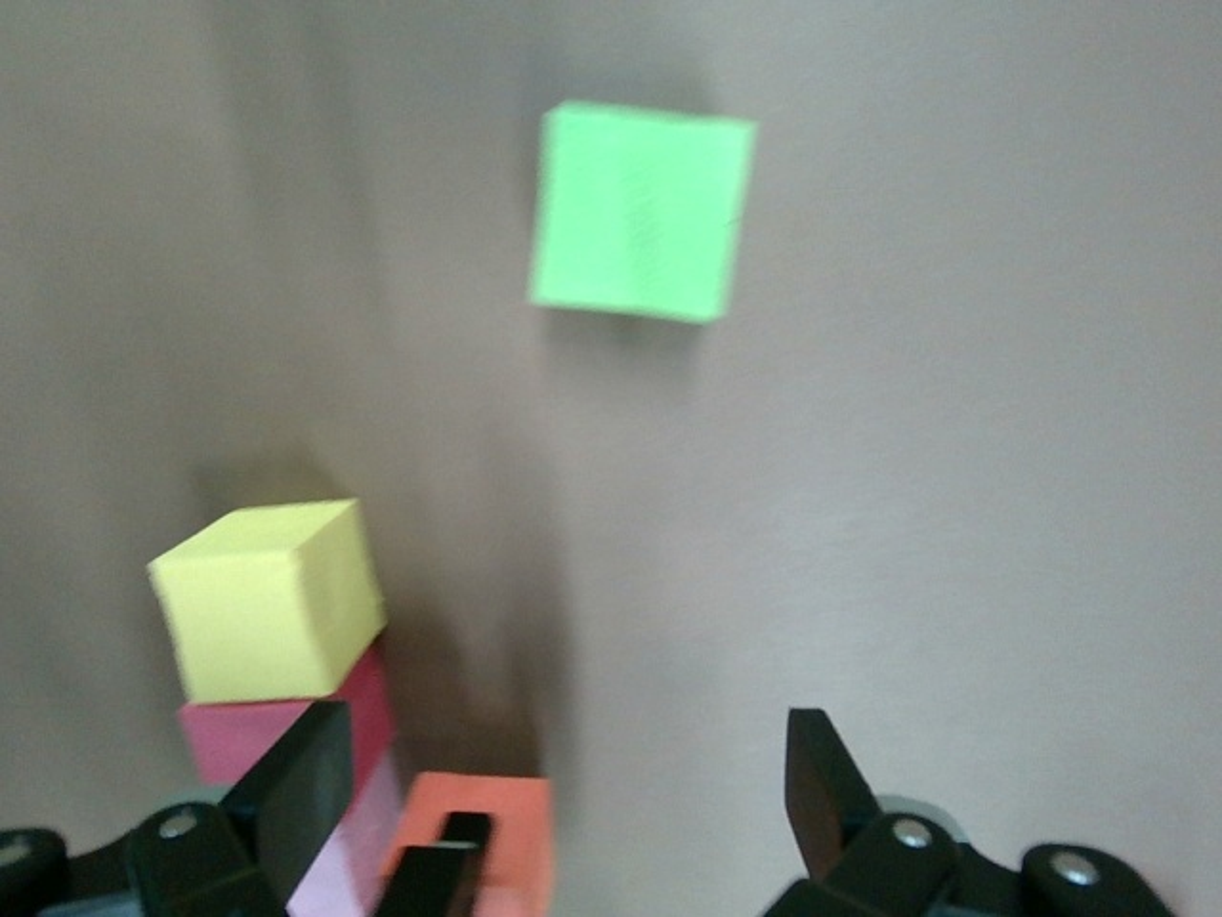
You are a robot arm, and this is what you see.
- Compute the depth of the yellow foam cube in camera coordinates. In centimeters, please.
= 27.6
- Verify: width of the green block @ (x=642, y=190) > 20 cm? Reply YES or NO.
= NO
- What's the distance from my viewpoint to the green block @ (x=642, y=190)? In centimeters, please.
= 22.6
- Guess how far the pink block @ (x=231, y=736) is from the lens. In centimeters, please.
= 29.5
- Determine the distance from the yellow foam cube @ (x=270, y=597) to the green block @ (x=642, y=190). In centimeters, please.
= 19.9
